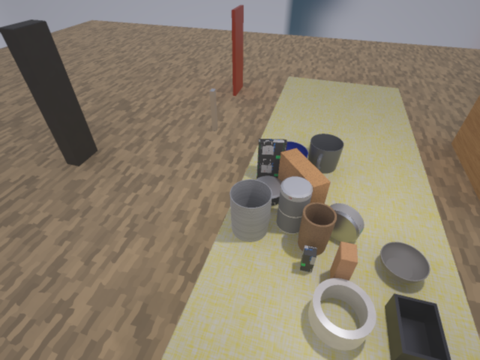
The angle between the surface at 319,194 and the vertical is 0°.
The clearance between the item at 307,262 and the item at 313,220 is 1.7 cm.
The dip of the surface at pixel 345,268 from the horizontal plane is 90°.
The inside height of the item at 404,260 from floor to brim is 2.9 cm.
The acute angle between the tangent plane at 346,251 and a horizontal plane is 0°.
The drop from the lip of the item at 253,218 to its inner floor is 10.5 cm.
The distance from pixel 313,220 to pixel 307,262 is 10.0 cm.
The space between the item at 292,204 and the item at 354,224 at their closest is 3.1 cm.
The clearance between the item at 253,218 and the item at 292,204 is 1.9 cm.
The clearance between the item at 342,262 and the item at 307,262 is 3.6 cm.
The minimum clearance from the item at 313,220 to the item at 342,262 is 3.5 cm.
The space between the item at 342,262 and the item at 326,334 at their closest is 0.7 cm.
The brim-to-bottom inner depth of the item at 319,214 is 9.3 cm.
